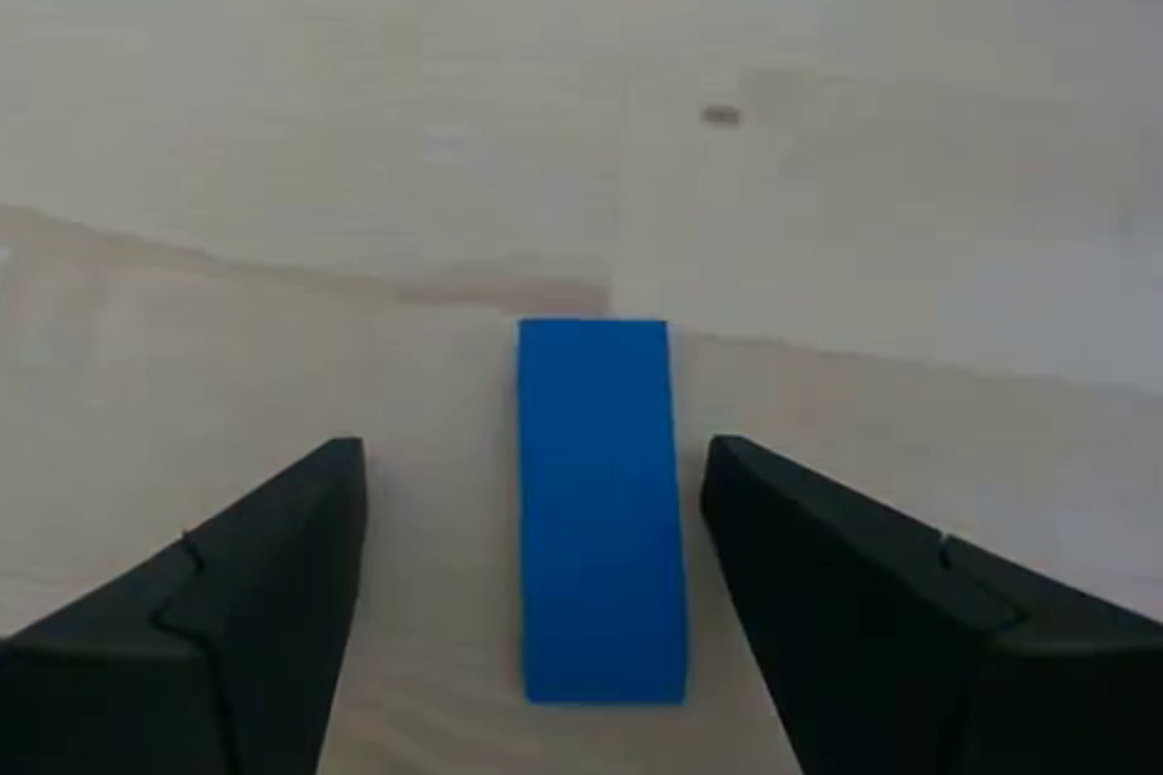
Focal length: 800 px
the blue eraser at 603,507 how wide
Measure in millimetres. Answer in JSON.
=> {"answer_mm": 20}
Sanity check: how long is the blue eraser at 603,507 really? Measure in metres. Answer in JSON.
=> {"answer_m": 0.048}
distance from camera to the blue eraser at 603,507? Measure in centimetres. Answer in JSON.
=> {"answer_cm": 10.1}
